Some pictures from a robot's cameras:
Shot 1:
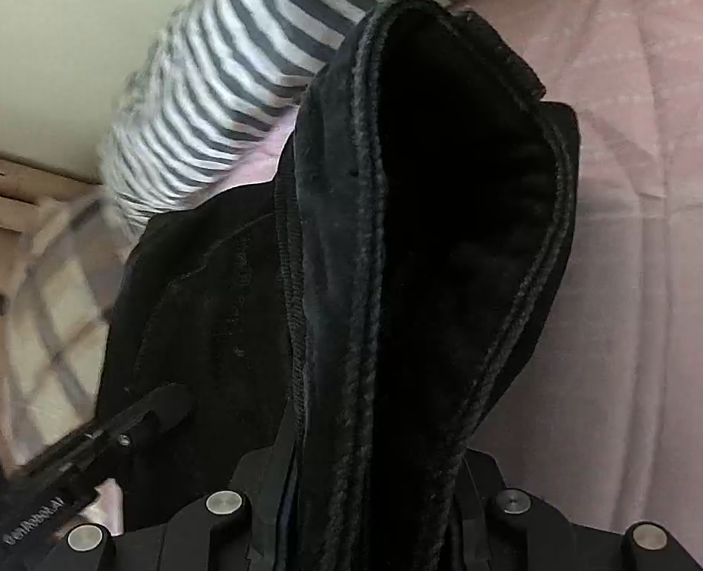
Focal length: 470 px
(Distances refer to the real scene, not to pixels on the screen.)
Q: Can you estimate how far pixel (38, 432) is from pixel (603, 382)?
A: ~0.762 metres
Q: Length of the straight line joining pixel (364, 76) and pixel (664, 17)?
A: ~0.124 metres
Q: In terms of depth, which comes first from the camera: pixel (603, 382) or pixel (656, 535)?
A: pixel (656, 535)
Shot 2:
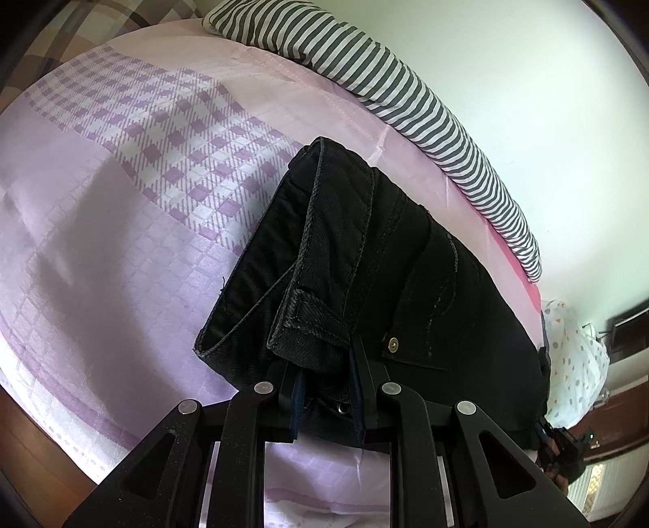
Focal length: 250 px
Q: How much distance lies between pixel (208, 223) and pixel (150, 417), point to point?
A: ~0.117 metres
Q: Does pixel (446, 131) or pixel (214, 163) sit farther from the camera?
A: pixel (446, 131)
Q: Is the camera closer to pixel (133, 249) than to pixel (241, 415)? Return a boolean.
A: false
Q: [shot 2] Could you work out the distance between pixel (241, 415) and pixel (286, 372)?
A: ~0.028 metres
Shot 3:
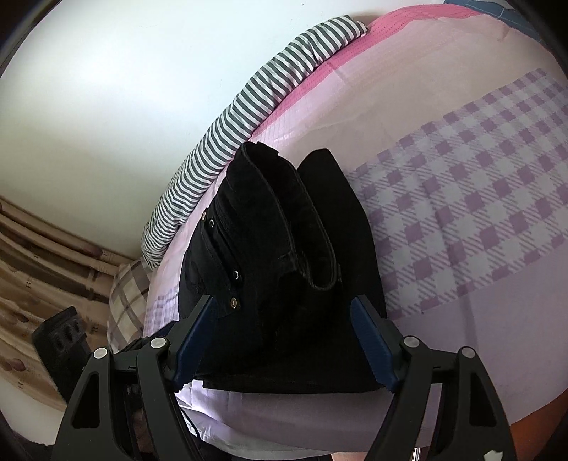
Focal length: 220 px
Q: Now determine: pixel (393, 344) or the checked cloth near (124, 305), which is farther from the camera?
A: the checked cloth near (124, 305)
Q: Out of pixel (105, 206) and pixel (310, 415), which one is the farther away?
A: pixel (105, 206)
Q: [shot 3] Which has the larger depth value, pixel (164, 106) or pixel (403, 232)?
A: pixel (164, 106)
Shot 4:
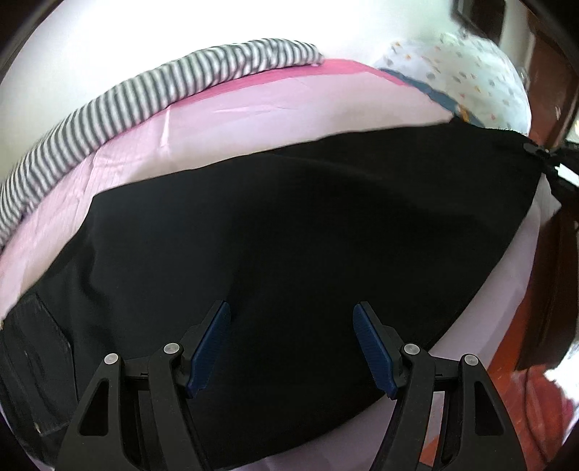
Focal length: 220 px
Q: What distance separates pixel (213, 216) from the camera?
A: ~0.139 metres
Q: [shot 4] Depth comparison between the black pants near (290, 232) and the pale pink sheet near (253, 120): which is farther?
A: the pale pink sheet
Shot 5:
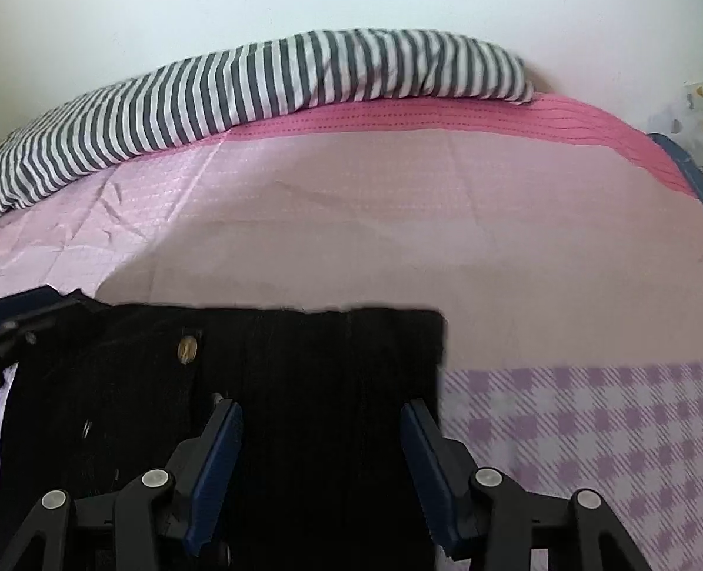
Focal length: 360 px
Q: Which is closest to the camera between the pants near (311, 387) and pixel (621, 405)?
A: the pants near (311, 387)
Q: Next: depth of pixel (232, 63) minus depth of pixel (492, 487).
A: ~0.249 metres
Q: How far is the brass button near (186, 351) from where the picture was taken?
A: ~0.139 metres
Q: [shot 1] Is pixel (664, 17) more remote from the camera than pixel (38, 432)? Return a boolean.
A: false
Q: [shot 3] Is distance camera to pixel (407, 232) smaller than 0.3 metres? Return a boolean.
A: true
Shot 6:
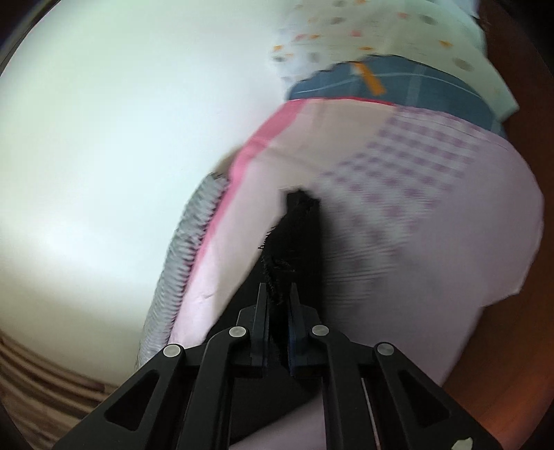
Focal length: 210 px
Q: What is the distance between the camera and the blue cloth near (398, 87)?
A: ~0.214 metres
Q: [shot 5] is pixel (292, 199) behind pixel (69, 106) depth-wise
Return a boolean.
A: false
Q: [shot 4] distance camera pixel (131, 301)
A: ~0.113 metres
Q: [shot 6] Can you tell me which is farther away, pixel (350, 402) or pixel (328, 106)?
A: pixel (328, 106)
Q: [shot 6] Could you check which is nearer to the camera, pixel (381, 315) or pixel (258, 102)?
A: pixel (381, 315)
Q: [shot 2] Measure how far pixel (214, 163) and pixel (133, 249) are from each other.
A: ~0.086 metres
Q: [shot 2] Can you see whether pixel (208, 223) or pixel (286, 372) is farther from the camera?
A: pixel (208, 223)
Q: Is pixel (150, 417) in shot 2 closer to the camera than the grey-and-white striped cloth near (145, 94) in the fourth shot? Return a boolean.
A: true
